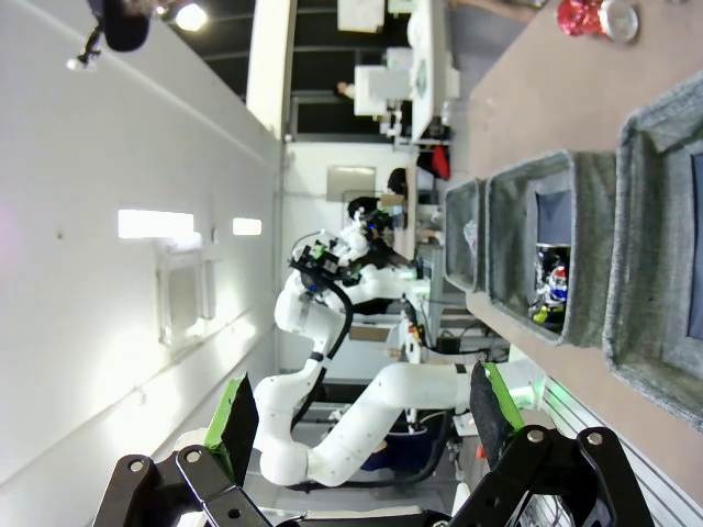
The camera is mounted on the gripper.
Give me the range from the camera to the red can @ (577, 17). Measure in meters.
About 0.35 meters.
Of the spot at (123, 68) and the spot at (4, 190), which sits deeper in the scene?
The spot at (123, 68).
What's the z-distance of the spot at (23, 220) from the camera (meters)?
About 1.42 meters.
